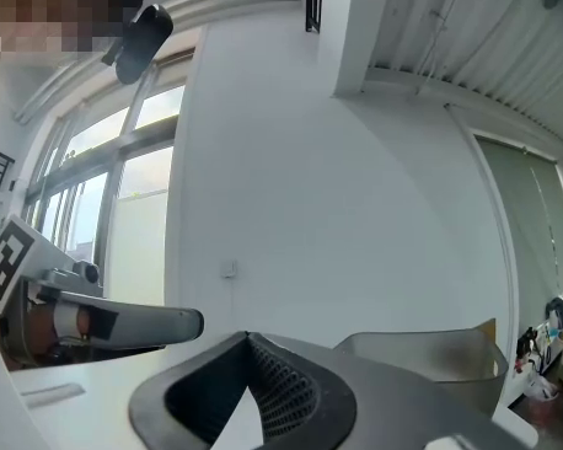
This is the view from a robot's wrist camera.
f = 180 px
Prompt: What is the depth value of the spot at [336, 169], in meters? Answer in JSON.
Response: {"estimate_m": 1.056}

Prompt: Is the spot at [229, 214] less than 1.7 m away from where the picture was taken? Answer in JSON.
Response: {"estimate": true}

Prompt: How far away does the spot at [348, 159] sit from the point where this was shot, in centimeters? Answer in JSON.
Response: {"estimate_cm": 107.6}

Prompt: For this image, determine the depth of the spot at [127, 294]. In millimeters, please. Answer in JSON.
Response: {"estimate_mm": 1161}

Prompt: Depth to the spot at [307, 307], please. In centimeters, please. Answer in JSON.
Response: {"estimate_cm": 84.6}

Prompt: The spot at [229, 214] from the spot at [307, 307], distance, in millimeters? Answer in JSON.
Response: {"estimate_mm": 631}

